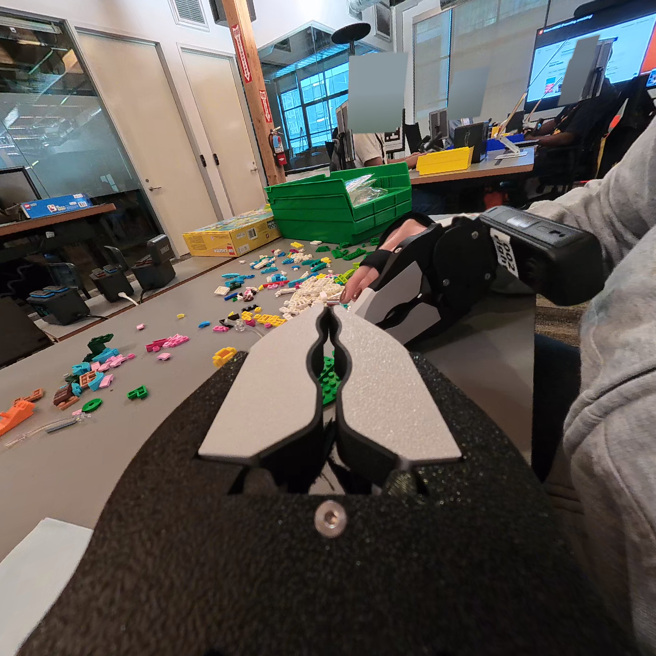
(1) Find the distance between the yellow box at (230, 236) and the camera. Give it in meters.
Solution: That's 0.635 meters.
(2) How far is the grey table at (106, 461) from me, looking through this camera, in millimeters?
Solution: Looks like 209 millimeters.
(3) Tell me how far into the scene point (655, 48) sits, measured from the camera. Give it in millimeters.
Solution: 3398 millimeters, roughly.
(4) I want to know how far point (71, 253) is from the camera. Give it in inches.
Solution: Around 79.8 inches.
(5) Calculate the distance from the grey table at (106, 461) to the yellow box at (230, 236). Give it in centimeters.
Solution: Looks like 53.2 centimeters.
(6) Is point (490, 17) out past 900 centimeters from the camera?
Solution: nope
